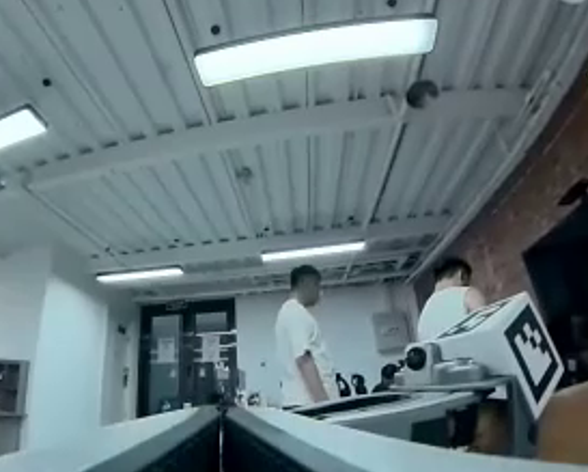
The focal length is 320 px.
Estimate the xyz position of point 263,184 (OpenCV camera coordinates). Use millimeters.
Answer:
(-312, -555, 3447)

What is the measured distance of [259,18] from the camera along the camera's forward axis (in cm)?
186.7

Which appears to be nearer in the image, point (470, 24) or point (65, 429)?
point (470, 24)

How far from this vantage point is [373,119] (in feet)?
8.383

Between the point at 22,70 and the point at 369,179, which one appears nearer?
the point at 22,70

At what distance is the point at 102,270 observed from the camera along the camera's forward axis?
4297mm

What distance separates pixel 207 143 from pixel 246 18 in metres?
1.006

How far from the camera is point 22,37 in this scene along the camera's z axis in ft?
4.868

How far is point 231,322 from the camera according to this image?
15.870 feet

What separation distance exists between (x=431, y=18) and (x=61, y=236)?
4.523m

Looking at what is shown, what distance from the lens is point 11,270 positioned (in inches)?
137.12

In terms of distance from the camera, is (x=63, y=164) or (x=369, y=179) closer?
(x=63, y=164)

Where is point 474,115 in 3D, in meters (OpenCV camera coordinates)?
(1.572, -1.023, 2.652)

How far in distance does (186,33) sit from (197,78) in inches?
14.63

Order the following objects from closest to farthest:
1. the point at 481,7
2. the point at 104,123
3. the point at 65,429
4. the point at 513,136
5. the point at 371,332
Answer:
the point at 481,7, the point at 104,123, the point at 513,136, the point at 65,429, the point at 371,332

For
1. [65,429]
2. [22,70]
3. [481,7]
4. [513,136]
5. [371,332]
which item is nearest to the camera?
[22,70]

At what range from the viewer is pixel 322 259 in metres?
4.909

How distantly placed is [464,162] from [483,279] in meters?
1.387

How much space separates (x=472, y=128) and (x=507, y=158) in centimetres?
47.1

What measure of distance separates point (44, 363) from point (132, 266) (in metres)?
1.838

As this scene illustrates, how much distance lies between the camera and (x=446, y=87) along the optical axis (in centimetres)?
262.4

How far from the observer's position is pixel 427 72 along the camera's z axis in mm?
2466

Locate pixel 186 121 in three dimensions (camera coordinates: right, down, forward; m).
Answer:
(-0.861, -0.959, 2.510)
